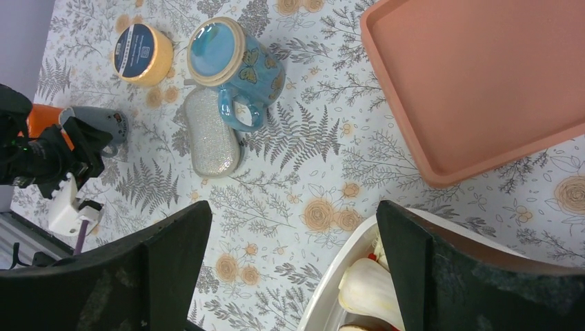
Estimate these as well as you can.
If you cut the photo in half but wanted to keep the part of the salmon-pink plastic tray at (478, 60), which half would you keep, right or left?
Right
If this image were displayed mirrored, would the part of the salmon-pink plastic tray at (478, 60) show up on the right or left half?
Left
